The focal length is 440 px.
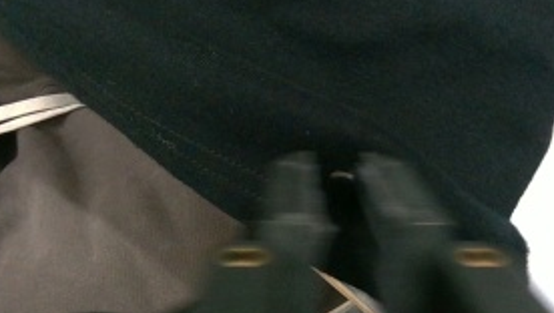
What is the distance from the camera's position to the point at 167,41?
0.507 ft

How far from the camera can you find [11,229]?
0.229 m

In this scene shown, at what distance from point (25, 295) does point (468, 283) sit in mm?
209

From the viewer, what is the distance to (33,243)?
0.220 m

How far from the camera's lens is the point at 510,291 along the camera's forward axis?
0.193ft

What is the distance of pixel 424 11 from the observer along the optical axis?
14.9 cm

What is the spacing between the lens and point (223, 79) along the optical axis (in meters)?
0.149

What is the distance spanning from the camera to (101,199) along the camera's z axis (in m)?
0.222

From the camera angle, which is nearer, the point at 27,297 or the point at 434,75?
the point at 434,75

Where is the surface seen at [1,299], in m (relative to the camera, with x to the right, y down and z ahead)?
(-0.129, 0.068, 0.210)

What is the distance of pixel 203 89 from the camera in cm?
14.8

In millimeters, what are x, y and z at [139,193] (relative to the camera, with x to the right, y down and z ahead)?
(-66, 18, 216)

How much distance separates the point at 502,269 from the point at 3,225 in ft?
0.799

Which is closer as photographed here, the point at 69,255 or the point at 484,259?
the point at 484,259

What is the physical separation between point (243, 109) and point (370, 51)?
0.049 meters

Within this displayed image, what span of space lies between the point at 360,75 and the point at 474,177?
5.2 cm

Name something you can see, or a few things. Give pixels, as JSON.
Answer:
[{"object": "hem", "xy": [189, 153]}]
